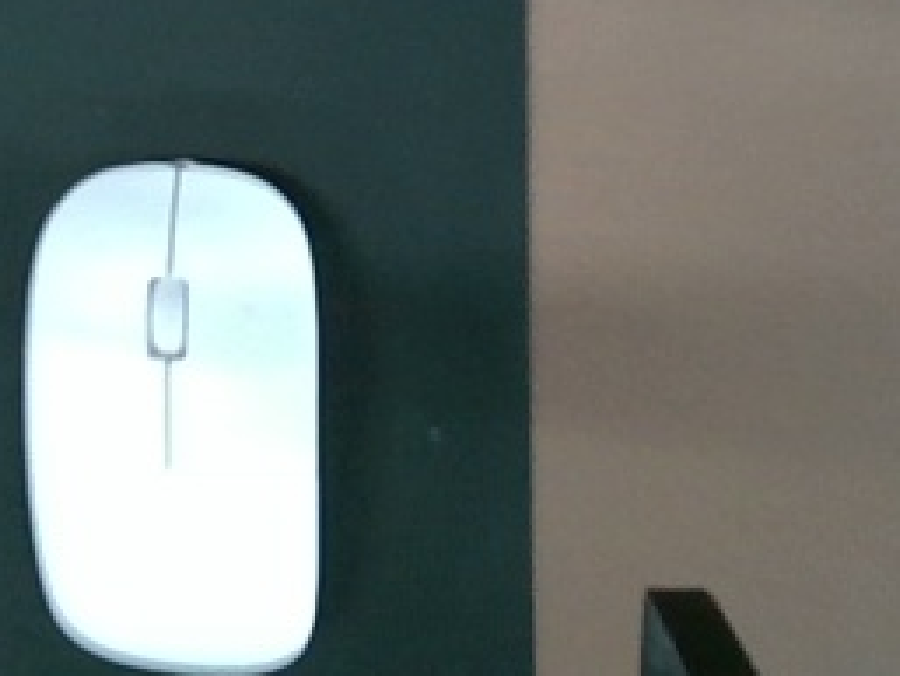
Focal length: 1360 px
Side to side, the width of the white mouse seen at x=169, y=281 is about 2 inches.
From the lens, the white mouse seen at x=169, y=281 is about 10 inches away.
